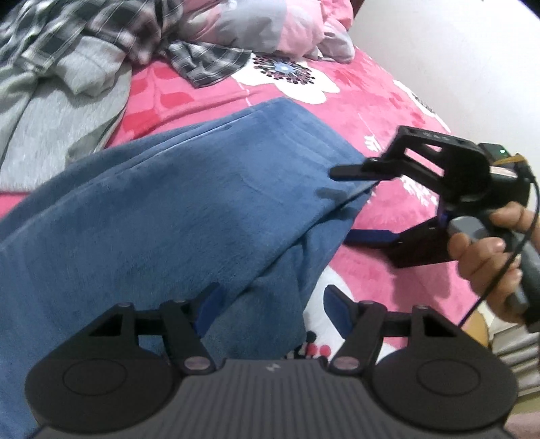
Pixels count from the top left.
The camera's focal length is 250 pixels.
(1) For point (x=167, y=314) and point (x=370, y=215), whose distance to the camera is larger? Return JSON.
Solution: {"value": "point (x=370, y=215)"}
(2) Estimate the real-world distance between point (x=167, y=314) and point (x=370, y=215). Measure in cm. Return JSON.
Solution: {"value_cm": 24}
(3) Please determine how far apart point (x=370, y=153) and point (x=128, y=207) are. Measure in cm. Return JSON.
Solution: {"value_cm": 33}
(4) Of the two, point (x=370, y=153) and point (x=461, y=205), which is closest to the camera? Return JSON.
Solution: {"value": "point (x=461, y=205)"}
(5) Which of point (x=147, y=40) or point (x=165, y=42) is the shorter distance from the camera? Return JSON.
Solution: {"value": "point (x=147, y=40)"}
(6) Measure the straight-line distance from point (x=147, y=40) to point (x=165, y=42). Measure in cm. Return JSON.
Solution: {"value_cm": 6}
